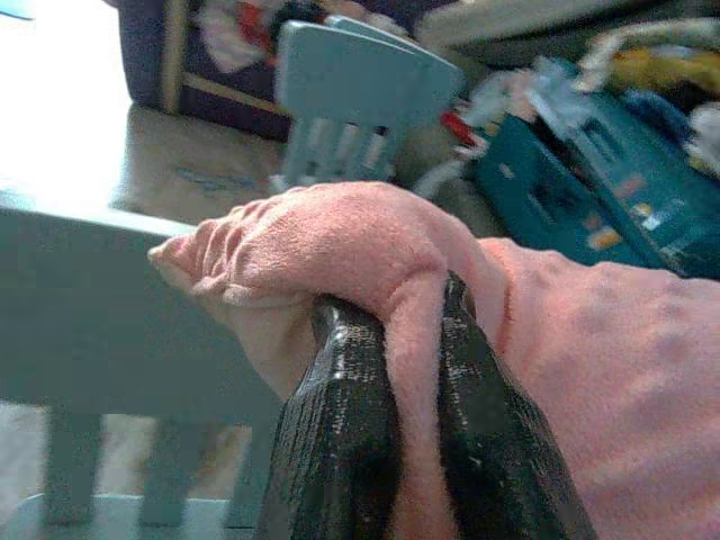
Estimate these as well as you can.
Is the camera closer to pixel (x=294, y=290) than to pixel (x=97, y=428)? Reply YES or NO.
YES
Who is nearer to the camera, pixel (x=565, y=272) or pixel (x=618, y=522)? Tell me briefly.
It's pixel (x=618, y=522).
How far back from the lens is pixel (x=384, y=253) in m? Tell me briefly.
About 0.080 m from the camera.
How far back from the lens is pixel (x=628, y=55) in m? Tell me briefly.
Roughly 0.868 m from the viewpoint.
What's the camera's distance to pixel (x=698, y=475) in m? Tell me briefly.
Close to 0.087 m.
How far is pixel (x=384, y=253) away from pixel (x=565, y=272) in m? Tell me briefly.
roughly 0.090 m
